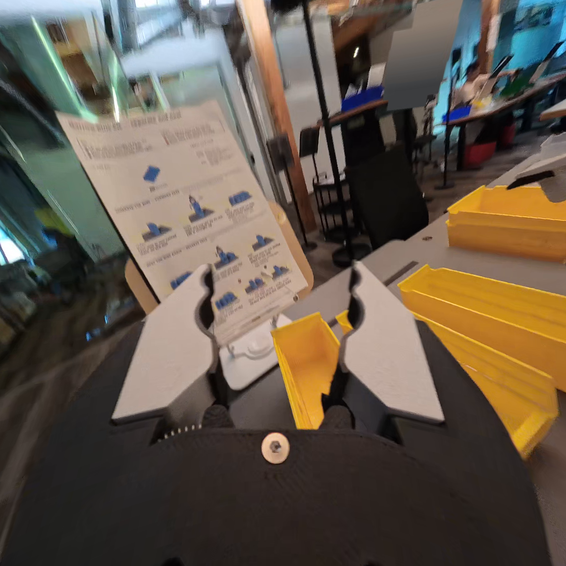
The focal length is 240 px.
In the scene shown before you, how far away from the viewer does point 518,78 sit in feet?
11.361

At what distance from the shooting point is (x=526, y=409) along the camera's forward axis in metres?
0.317

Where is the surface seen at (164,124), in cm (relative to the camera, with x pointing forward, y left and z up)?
(45.0, 22.5, 30.1)

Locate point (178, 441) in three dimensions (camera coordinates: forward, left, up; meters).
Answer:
(0.051, 0.023, -0.034)

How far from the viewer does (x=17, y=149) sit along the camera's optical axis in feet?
15.449

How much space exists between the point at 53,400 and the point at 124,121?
248.8 cm

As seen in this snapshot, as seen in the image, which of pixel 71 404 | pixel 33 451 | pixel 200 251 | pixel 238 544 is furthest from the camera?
pixel 33 451

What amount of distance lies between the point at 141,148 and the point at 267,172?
13.663 feet

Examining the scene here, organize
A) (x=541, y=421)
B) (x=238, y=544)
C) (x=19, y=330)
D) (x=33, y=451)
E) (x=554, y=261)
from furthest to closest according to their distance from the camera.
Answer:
1. (x=19, y=330)
2. (x=33, y=451)
3. (x=554, y=261)
4. (x=541, y=421)
5. (x=238, y=544)

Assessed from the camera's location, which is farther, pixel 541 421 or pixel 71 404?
pixel 541 421

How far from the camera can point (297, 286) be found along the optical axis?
1.761ft

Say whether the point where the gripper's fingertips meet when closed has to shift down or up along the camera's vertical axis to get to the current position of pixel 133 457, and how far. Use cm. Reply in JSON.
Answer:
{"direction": "down", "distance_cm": 5.2}

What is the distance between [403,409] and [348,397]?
1.6 cm

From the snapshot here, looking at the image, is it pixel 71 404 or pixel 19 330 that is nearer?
pixel 71 404

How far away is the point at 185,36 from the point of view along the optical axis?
308.0 centimetres

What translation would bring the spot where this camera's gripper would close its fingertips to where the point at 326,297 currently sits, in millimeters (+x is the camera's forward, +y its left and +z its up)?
(585, -135, -58)

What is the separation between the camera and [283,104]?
2.691 metres

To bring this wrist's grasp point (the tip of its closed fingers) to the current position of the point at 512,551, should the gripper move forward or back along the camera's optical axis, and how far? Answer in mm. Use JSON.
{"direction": "back", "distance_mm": 112}

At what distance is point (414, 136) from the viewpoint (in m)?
4.085

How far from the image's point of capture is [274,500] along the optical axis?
0.142ft

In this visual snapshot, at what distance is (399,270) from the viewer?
741mm

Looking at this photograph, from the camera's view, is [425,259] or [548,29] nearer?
[425,259]

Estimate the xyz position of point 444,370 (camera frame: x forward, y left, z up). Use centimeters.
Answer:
(7.0, -4.8, -2.6)

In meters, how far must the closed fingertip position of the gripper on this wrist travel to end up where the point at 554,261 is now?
0.825

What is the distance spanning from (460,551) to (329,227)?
338.1cm

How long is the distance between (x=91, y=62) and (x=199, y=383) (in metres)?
4.233

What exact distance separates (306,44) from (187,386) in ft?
21.034
